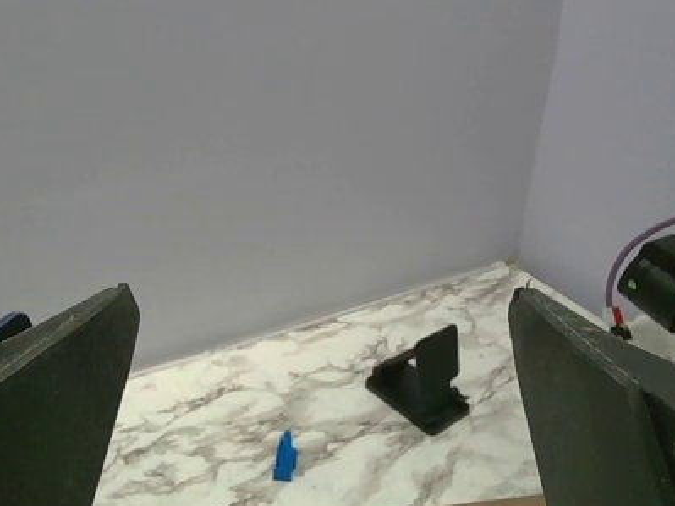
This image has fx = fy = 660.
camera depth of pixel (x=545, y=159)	1.04 meters
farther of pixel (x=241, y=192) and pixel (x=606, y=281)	Pixel (x=606, y=281)
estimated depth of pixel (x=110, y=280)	0.75 meters
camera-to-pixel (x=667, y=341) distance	0.61 meters
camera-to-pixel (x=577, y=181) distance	1.00 meters
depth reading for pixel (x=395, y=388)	0.80 meters
